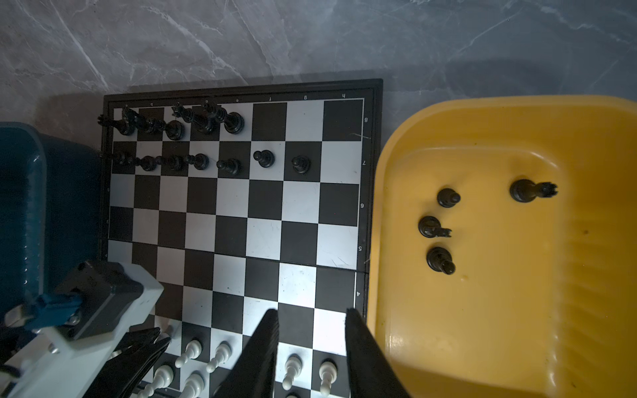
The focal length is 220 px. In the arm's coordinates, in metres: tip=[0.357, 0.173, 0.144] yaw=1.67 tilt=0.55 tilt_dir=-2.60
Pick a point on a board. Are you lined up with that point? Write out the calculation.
Board: pixel (255, 241)
Where the gripper would land: (339, 255)
Gap right in the image ≈ -0.081 m
Gap up in the image ≈ 0.008 m
Image right, in the arm's axes = (cos(yaw), sin(yaw)) = (cos(1.67), sin(1.67)) = (-0.099, 0.995)
Image up, in the arm's axes = (-sin(yaw), cos(yaw)) = (-0.995, -0.099)
Move = gap right * image right + gap up * image up = -0.081 * (-0.099, 0.995) + 0.008 * (-0.995, -0.099) = (0.000, -0.081) m
New position = tip + move = (0.357, 0.173) + (0.000, -0.081) = (0.357, 0.092) m
Length of the move = sqrt(0.000^2 + (-0.081)^2) = 0.081 m
Lined up (within 0.02 m)? 0.081 >= 0.02, so no
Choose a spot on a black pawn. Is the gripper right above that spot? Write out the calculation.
Black pawn: pixel (264, 156)
Where the gripper would land: (339, 255)
Gap right in the image ≈ -0.065 m
Gap up in the image ≈ 0.083 m
Image right, in the arm's axes = (cos(yaw), sin(yaw)) = (cos(1.67), sin(1.67)) = (-0.099, 0.995)
Image up, in the arm's axes = (-sin(yaw), cos(yaw)) = (-0.995, -0.099)
Move = gap right * image right + gap up * image up = -0.065 * (-0.099, 0.995) + 0.083 * (-0.995, -0.099) = (-0.076, -0.073) m
New position = tip + move = (0.357, 0.173) + (-0.076, -0.073) = (0.281, 0.100) m
Length of the move = sqrt((-0.076)^2 + (-0.073)^2) = 0.105 m
Lined up (within 0.02 m)? 0.105 >= 0.02, so no
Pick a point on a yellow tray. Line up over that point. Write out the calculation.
Yellow tray: pixel (525, 325)
Where the gripper would land: (339, 255)
Gap right in the image ≈ 0.151 m
Gap up in the image ≈ -0.050 m
Image right, in the arm's axes = (cos(yaw), sin(yaw)) = (cos(1.67), sin(1.67)) = (-0.099, 0.995)
Image up, in the arm's axes = (-sin(yaw), cos(yaw)) = (-0.995, -0.099)
Move = gap right * image right + gap up * image up = 0.151 * (-0.099, 0.995) + (-0.050) * (-0.995, -0.099) = (0.035, 0.155) m
New position = tip + move = (0.357, 0.173) + (0.035, 0.155) = (0.392, 0.328) m
Length of the move = sqrt(0.035^2 + 0.155^2) = 0.159 m
Already lined up (within 0.02 m)? 0.159 >= 0.02, so no
